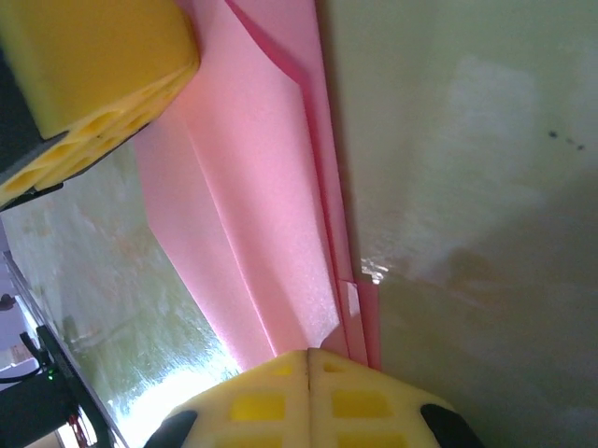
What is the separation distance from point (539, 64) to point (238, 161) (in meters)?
0.067

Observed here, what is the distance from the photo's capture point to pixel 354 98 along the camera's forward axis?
0.221 ft

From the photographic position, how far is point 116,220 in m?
0.174

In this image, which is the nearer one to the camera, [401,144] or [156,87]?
[401,144]

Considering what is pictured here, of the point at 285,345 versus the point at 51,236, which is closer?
the point at 285,345

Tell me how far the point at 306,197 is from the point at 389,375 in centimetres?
4.3

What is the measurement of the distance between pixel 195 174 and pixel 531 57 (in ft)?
0.296

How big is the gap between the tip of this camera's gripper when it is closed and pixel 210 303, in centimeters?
4.8

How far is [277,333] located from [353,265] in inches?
1.46

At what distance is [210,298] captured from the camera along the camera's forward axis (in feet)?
0.411

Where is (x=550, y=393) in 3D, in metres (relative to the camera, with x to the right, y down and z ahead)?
(0.039, 0.026, 0.056)

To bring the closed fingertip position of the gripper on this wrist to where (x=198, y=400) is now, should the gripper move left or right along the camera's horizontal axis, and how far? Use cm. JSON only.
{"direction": "left", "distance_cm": 2.1}

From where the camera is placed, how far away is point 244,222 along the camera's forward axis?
0.100 metres

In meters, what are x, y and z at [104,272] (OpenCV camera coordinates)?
(-0.114, 0.027, 0.209)

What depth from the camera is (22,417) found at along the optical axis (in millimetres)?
349

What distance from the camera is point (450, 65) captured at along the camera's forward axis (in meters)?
0.054

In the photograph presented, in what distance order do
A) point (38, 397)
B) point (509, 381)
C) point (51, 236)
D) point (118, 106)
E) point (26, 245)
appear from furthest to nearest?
point (26, 245) > point (38, 397) > point (51, 236) > point (118, 106) > point (509, 381)

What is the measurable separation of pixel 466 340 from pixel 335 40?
0.059 metres

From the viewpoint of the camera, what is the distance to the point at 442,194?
6.0 cm

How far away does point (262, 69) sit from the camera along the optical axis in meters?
0.079

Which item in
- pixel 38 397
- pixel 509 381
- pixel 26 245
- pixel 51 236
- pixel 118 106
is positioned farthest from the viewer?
pixel 26 245

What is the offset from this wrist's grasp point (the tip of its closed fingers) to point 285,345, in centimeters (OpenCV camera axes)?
(-0.6, -0.3, 0.8)

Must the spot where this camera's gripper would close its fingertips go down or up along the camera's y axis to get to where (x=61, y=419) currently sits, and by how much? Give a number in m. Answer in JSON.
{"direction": "down", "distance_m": 0.166}

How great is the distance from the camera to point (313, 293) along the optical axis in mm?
87

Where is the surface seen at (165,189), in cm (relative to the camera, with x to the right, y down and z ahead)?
(-4.8, -1.2, 12.9)

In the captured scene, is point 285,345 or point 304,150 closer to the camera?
point 304,150

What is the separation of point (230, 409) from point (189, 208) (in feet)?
0.231
